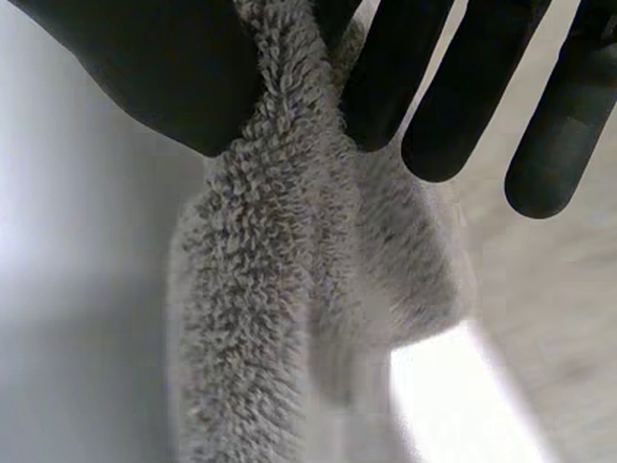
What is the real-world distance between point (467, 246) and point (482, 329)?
0.092 metres

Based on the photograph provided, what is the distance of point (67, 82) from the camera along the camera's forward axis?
370 millimetres

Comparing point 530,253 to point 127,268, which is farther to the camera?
point 530,253

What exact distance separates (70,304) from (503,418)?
16.13 inches

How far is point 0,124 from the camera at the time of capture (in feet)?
1.060

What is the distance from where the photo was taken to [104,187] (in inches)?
13.71

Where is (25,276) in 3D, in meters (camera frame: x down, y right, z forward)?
(0.021, -0.136, 0.291)

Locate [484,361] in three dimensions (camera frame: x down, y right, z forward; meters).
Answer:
(0.132, 0.180, 0.579)

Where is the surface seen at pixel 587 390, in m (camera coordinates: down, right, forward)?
(0.160, 0.280, 0.561)

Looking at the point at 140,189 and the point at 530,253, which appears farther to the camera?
the point at 530,253

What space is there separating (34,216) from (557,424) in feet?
1.700

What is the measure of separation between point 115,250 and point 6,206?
5.9 cm

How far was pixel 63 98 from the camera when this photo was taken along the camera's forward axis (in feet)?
1.186

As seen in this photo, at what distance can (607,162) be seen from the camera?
0.559 m

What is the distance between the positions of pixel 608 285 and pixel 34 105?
521mm

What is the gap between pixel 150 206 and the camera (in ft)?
1.199

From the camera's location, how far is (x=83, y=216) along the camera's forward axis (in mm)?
329

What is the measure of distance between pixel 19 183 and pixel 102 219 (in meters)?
0.046

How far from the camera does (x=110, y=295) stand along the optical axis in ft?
1.039

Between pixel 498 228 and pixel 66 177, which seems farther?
pixel 498 228

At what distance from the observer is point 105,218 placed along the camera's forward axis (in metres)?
0.339
